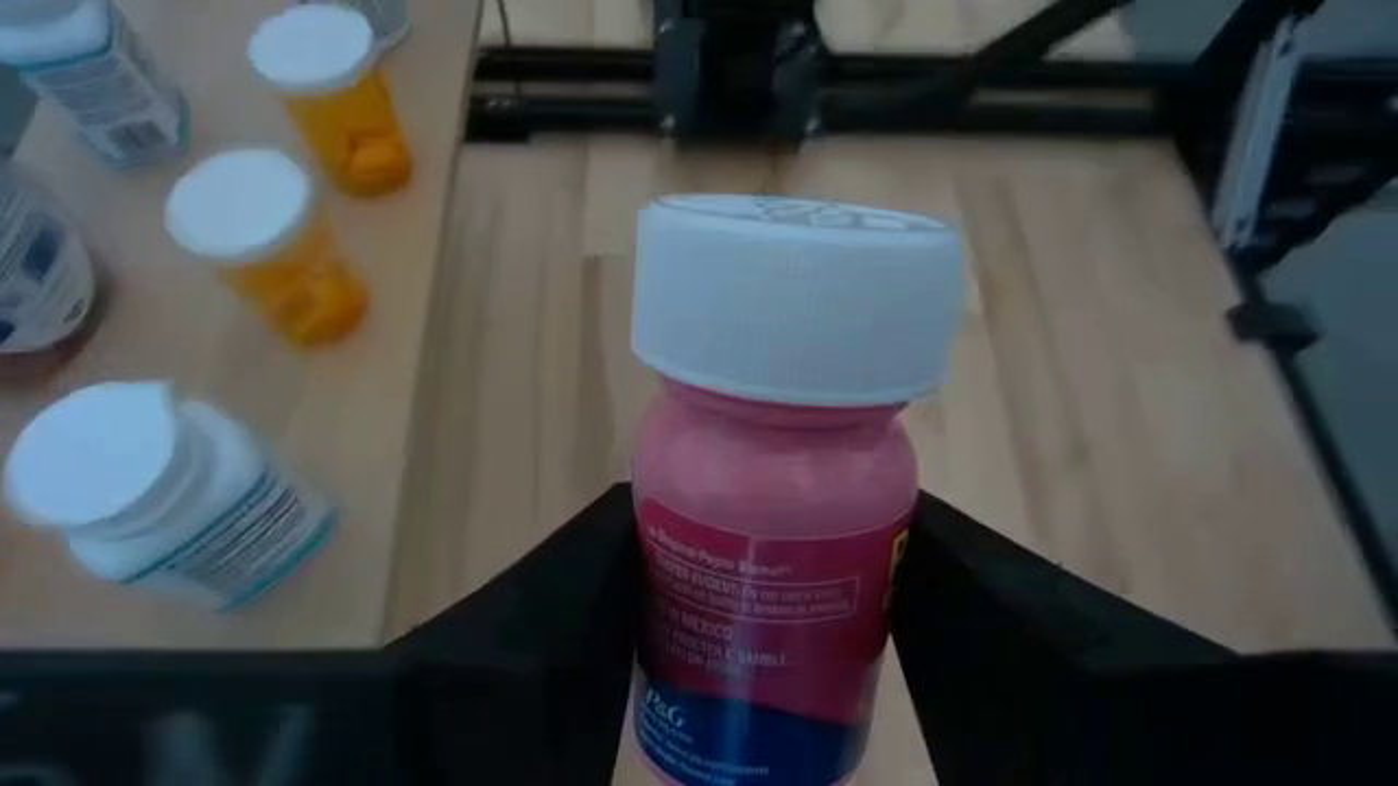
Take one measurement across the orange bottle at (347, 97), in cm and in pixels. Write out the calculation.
Real size ≈ 3.8 cm
Edge pixels: (290, 115), (386, 85)
Size in pixels = √((386 − 290)² + (115 − 85)²) = 101 px
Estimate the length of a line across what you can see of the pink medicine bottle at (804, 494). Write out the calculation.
Real size ≈ 3.5 cm
Edge pixels: (633, 484), (914, 502)
Size in pixels = √((914 − 633)² + (502 − 484)²) = 282 px
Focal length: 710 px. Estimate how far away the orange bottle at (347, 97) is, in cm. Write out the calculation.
Distance = focal length × real size ÷ size in pixels = 710 × 3.8 ÷ 101 = 26.7 cm
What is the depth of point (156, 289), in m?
0.29
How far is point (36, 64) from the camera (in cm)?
27.2
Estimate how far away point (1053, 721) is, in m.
0.06
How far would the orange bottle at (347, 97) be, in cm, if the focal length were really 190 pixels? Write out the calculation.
Distance = focal length × real size ÷ size in pixels = 190 × 3.8 ÷ 101 = 7.1 cm
